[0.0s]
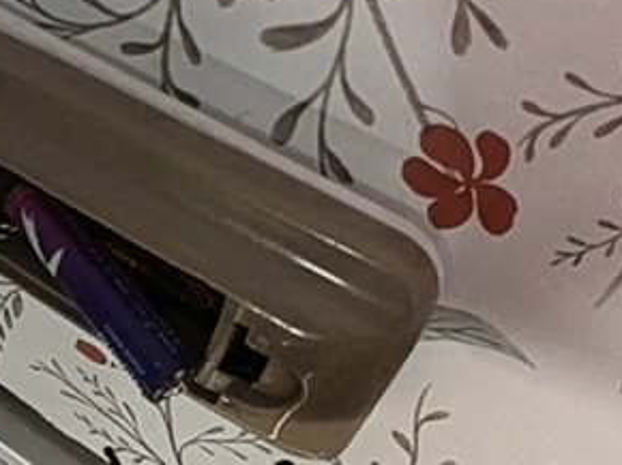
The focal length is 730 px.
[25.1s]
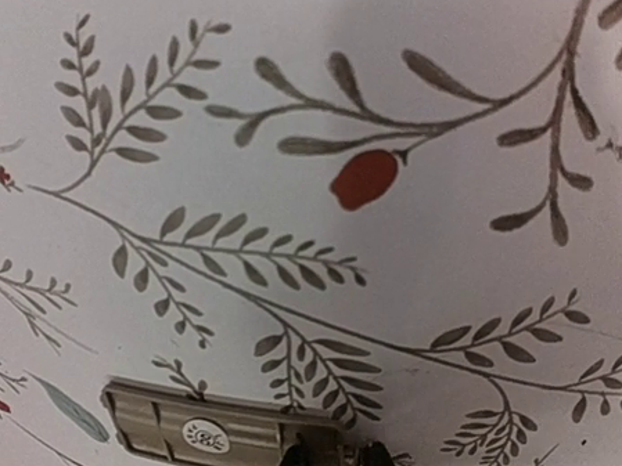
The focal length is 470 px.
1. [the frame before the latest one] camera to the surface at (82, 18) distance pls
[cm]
Approximately 12 cm.
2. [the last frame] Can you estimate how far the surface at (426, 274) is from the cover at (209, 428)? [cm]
Approximately 6 cm.
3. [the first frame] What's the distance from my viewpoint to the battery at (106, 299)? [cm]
Approximately 11 cm.
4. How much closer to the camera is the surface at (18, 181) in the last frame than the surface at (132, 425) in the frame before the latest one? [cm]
9 cm.
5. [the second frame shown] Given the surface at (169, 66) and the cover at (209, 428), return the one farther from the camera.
The cover at (209, 428).
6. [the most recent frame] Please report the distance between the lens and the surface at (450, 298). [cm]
Approximately 7 cm.
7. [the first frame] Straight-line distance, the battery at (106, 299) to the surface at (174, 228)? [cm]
Approximately 2 cm.
